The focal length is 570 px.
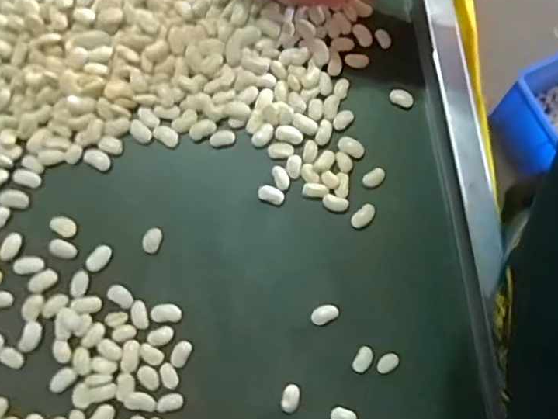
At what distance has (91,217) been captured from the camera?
49.2 centimetres

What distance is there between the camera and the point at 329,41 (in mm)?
504

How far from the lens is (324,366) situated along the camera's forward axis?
0.458 meters

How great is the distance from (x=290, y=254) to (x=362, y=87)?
0.159 metres

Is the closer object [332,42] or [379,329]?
[379,329]

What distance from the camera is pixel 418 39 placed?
1.620 feet

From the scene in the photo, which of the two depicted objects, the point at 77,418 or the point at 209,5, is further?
the point at 209,5

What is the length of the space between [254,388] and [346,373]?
0.074m

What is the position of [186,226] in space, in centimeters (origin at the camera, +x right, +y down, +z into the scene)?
(-7.3, 1.4, 48.8)

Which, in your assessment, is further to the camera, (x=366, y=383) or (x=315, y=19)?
(x=315, y=19)

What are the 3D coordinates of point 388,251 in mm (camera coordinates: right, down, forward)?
(93, 35, 469)

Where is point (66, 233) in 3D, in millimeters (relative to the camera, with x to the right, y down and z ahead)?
(-166, 20, 489)

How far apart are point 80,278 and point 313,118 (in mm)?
229

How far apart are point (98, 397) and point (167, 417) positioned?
0.178 ft

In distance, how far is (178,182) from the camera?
0.495 meters

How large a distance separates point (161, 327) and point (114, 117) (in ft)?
0.580

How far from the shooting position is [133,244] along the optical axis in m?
0.487

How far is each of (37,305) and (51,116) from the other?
154 millimetres

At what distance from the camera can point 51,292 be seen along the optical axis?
0.483 metres

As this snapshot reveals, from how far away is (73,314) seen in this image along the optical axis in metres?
0.477

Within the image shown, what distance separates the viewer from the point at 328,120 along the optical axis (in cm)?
49.1
